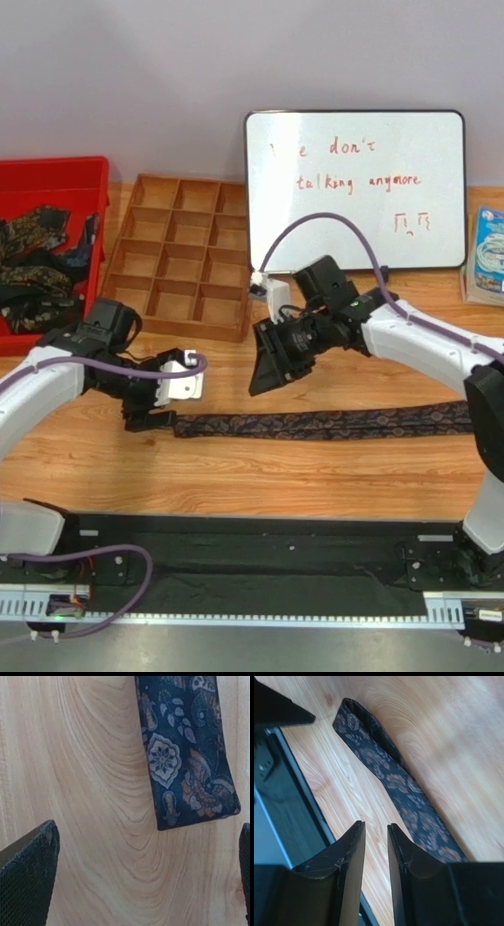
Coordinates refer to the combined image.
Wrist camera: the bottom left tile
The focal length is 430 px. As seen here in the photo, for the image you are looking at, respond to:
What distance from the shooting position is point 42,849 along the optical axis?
0.416ft

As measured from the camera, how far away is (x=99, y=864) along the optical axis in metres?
0.210

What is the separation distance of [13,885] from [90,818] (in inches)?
4.09

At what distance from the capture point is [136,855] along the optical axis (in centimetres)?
20.6

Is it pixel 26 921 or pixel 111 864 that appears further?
pixel 111 864

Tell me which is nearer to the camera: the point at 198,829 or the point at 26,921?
the point at 26,921

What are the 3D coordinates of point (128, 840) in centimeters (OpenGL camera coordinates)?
(0.2, -1.9, -20.5)

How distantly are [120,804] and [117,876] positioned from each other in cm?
3.6

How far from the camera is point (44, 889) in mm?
131

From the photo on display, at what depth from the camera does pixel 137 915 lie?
212mm

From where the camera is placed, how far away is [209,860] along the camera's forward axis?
0.656 ft

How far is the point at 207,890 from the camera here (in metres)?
0.203

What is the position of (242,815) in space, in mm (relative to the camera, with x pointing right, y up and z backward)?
(54, -7, -193)

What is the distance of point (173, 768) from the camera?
166 millimetres

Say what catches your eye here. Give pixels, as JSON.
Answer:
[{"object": "tie", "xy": [181, 710]}]

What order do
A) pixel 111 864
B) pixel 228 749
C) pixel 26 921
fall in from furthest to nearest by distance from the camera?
pixel 111 864 → pixel 228 749 → pixel 26 921

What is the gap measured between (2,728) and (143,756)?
0.069 meters
